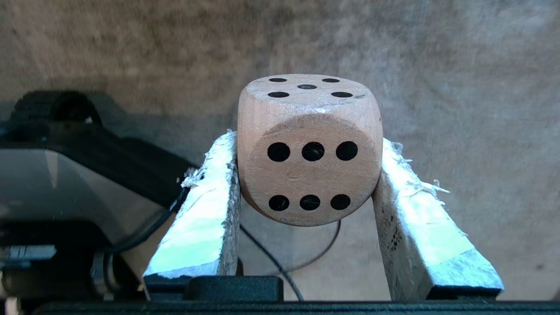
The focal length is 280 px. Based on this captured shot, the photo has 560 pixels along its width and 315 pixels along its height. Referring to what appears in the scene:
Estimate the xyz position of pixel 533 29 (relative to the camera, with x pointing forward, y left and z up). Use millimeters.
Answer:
(509, -458, 239)

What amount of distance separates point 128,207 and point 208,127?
25.3 cm

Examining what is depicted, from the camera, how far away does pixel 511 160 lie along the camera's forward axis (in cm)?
64.9

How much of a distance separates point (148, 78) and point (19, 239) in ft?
0.999

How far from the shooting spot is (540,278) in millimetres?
882

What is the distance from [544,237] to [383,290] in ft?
1.547

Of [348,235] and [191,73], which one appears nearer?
[191,73]

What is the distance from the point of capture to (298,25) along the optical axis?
0.479 meters

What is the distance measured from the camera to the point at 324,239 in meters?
0.753

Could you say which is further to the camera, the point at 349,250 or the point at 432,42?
the point at 349,250

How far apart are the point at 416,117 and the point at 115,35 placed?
57.9cm

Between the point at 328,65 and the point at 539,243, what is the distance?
81.3 centimetres

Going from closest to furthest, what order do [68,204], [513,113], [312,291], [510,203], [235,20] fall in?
[68,204] < [235,20] < [513,113] < [510,203] < [312,291]

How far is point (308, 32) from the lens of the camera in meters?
0.486

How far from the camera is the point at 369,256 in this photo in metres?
0.792

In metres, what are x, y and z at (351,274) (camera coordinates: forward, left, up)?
(0.836, -0.209, -0.337)

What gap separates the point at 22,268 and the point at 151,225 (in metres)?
0.197

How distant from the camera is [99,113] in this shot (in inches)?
20.99

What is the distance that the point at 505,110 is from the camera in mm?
585

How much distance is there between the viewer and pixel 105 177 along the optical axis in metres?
0.315

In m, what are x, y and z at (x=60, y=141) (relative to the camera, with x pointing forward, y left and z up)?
(0.302, 0.239, 0.021)

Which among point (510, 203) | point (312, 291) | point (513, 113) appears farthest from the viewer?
point (312, 291)
